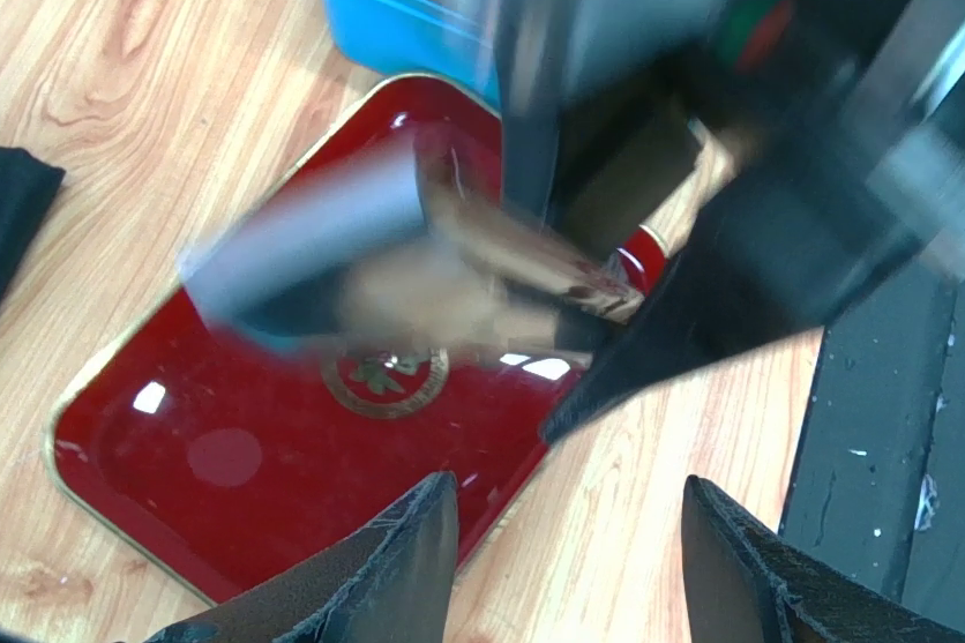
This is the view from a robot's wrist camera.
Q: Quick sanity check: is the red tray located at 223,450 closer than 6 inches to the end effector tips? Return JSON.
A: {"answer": false}
